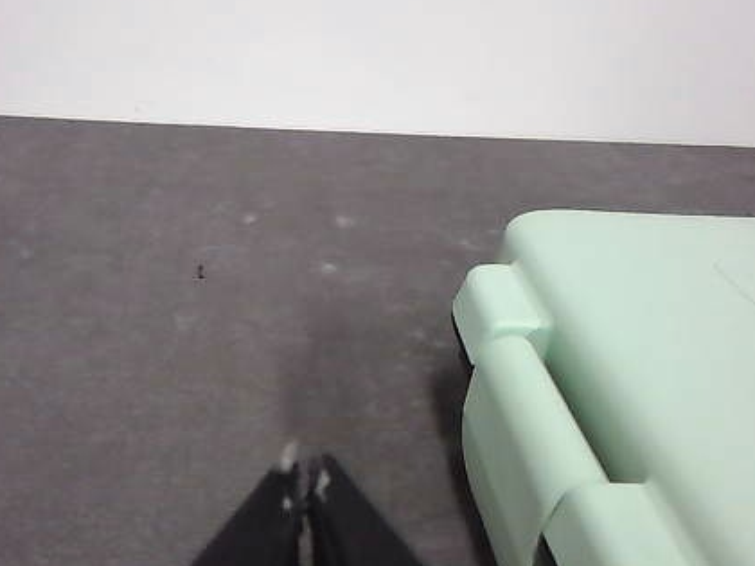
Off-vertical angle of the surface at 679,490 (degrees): 54 degrees
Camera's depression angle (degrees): 28 degrees
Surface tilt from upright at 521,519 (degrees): 0 degrees
